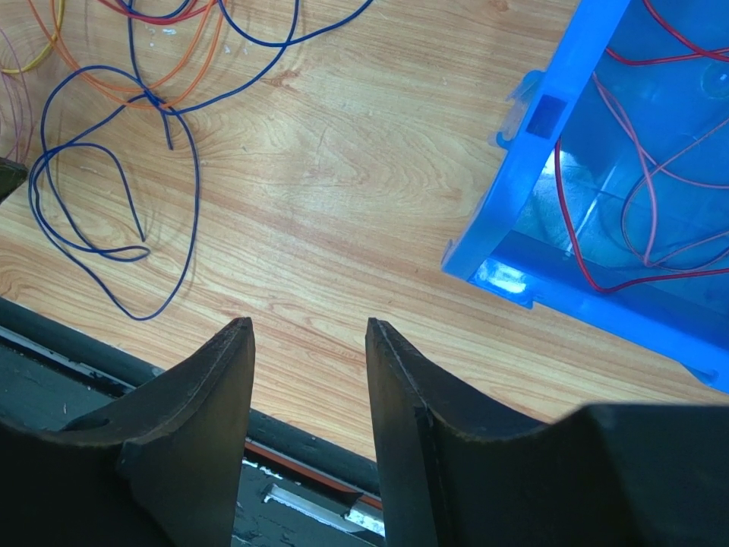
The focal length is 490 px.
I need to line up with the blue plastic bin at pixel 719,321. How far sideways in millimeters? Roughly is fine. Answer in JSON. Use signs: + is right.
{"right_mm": 185}
